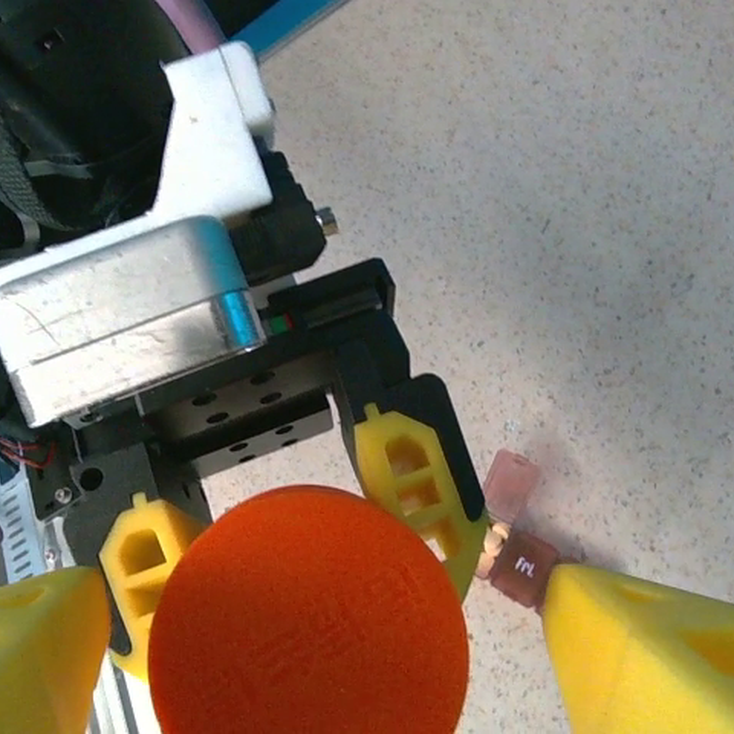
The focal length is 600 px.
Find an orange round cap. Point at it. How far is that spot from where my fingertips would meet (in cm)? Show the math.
Where the fingertips would meet: pixel (324, 595), depth: about 9.3 cm
Orange round cap: pixel (308, 615), depth: about 8.8 cm
Ahead = object depth - fingertip depth = 8.8 - 9.3 = -0.5 cm
Right of the fingertips: about -0.3 cm
Down from the fingertips: about 0.1 cm
Straight-line distance = sqrt(ahead^2 + right^2 + down^2) = sqrt((-0.5)^2 + (-0.3)^2 + 0.1^2) = 0.6 cm
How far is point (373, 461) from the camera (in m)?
0.150
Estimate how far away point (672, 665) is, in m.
0.062
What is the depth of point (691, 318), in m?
0.385
